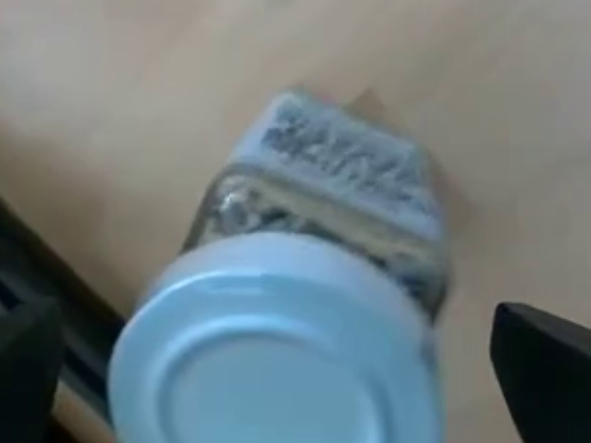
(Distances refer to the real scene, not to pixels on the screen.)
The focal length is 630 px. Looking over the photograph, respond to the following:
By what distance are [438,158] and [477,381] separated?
0.074 metres

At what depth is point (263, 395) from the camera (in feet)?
0.272

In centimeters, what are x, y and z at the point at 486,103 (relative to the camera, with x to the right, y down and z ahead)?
(4.9, -3.1, 17.4)

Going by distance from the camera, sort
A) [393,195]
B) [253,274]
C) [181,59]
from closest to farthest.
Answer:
[253,274] < [393,195] < [181,59]

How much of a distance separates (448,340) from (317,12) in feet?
0.348

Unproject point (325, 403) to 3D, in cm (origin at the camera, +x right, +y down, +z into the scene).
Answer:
(0.4, 2.3, 8.2)

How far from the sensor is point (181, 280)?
8.0 cm

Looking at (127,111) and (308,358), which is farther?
(127,111)

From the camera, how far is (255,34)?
172 millimetres

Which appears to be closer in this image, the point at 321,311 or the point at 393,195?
the point at 321,311

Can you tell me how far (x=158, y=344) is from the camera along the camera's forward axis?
0.269 ft

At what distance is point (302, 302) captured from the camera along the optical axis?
0.261 feet

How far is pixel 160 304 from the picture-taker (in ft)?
0.265

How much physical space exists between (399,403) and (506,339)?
0.105 ft

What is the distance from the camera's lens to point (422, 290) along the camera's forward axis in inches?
4.00

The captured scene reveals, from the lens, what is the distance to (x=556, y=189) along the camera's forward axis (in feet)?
0.593

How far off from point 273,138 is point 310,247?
0.048m

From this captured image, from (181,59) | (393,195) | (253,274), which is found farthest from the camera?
(181,59)

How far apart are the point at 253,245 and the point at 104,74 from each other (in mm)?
120

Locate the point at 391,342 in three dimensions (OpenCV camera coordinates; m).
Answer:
(0.012, 0.015, 0.082)

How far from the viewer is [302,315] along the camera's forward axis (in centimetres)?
8.0

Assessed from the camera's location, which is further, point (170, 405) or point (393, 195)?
point (393, 195)
